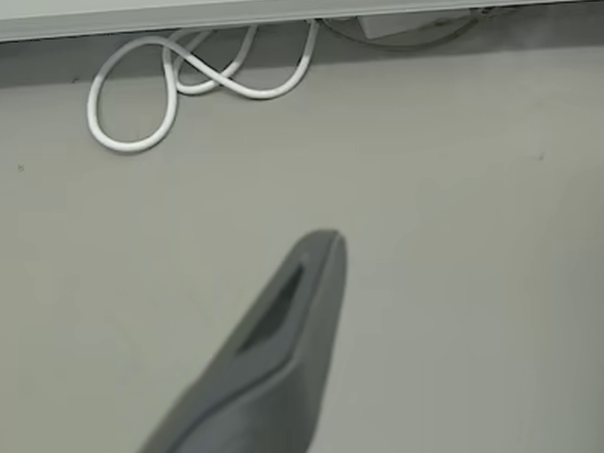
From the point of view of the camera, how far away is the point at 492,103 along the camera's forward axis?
0.605 metres

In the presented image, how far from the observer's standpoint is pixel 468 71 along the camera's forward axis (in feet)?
2.099

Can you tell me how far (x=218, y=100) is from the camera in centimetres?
68.6

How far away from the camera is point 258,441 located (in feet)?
0.273

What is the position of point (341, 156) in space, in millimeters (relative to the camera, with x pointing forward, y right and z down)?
(602, 31, -56)

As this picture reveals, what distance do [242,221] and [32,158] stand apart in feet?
0.693

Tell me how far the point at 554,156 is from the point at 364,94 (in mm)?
182

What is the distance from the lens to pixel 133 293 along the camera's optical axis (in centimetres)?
55.6

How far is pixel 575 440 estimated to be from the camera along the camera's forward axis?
0.398 metres

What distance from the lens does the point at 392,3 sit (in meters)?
0.613

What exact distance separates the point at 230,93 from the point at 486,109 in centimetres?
23.0

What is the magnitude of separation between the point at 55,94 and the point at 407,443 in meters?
0.485

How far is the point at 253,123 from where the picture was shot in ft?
2.147

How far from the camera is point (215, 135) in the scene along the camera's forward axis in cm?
65.3

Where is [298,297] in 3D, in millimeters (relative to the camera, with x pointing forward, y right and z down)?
(96, 0, 9)

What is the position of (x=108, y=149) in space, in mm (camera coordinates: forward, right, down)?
(672, -155, -64)

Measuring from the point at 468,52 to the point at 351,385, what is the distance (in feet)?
1.137

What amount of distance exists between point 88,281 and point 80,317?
0.032 meters
